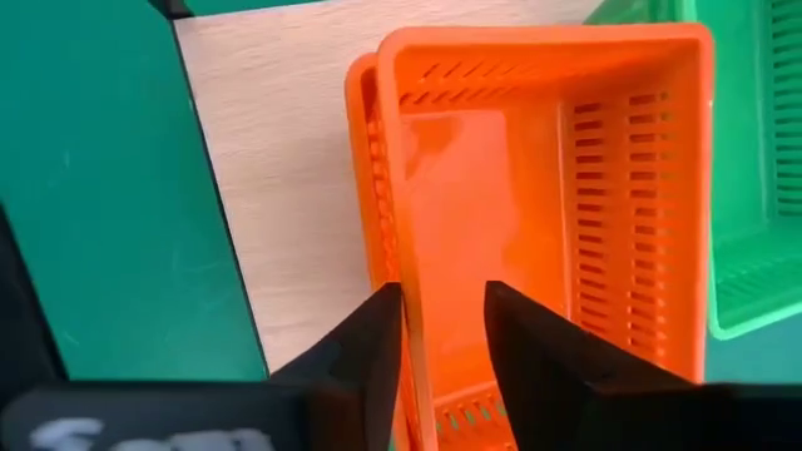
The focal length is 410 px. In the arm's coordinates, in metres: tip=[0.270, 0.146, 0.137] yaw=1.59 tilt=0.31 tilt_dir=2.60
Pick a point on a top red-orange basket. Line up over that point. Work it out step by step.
Top red-orange basket: pixel (552, 188)
Spot straight below the gripper: (383, 236)
Gap right in the picture ≈ 0.079 m
Gap up in the picture ≈ 0.029 m
Picture right, in the arm's axes = (cos(yaw), sin(yaw)) = (cos(1.59), sin(1.59)) = (-0.019, 1.000)
Picture up, in the arm's axes = (-sin(yaw), cos(yaw)) = (-1.000, -0.019)
Move = gap right × picture right + gap up × picture up = 0.079 × (-0.019, 1.000) + 0.029 × (-1.000, -0.019) = (-0.031, 0.078) m
New position = tip + move = (0.270, 0.146) + (-0.031, 0.078) = (0.239, 0.224) m
Distance to move = √((-0.031)² + 0.078²) = 0.084 m
Lined up before the move (within 0.02 m)? 0.084 ≥ 0.02, so no
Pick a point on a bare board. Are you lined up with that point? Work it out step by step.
Bare board: pixel (282, 164)
Spot straight below the gripper: (383, 236)
Gap right in the picture ≈ -0.054 m
Gap up in the picture ≈ 0.041 m
Picture right, in the arm's axes = (cos(yaw), sin(yaw)) = (cos(1.59), sin(1.59)) = (-0.019, 1.000)
Picture up, in the arm's axes = (-sin(yaw), cos(yaw)) = (-1.000, -0.019)
Move = gap right × picture right + gap up × picture up = -0.054 × (-0.019, 1.000) + 0.041 × (-1.000, -0.019) = (-0.040, -0.055) m
New position = tip + move = (0.270, 0.146) + (-0.040, -0.055) = (0.230, 0.091) m
Distance to move = √((-0.040)² + (-0.055)²) = 0.068 m
Lined up (within 0.02 m)? 0.068 ≥ 0.02, so no
